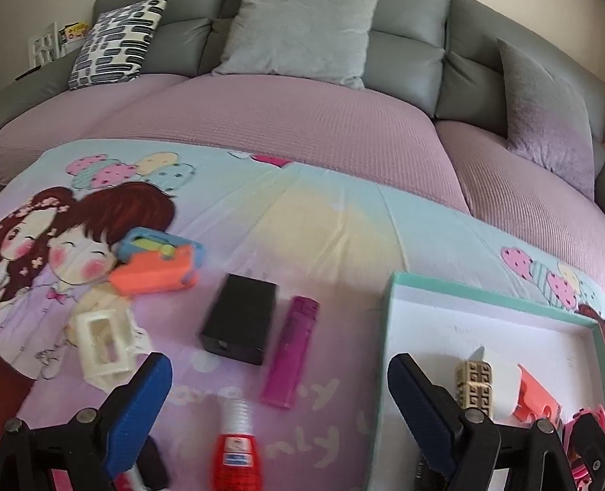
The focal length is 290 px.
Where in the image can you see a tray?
[380, 377]

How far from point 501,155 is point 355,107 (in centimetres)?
36.0

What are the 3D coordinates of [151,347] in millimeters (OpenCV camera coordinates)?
(-104, 69, 170)

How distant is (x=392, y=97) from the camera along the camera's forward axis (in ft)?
2.36

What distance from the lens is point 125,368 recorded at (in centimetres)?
13.8

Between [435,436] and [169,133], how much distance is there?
500mm

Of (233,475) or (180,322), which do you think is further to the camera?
(180,322)

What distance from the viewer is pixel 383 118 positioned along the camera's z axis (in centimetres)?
52.6

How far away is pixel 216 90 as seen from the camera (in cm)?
56.0

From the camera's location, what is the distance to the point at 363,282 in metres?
0.23

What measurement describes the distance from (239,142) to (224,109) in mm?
141

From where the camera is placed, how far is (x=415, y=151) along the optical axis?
1.465 ft

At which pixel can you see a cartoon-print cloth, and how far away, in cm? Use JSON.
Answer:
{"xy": [326, 227], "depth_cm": 26.6}

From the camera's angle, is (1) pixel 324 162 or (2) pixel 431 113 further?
(2) pixel 431 113

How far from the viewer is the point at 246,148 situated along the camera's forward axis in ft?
1.28

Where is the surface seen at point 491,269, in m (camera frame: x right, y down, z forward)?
(0.201, 0.019, 0.257)

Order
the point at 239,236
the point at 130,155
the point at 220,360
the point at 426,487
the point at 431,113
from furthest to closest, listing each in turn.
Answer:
the point at 431,113, the point at 130,155, the point at 239,236, the point at 220,360, the point at 426,487

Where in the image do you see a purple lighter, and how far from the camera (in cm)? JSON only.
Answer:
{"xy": [290, 354], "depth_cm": 17.5}

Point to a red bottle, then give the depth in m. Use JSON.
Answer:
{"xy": [236, 464], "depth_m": 0.116}

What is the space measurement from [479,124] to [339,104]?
485 millimetres

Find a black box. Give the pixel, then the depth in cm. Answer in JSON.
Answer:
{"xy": [239, 326], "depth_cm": 16.6}

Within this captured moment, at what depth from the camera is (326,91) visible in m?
0.59
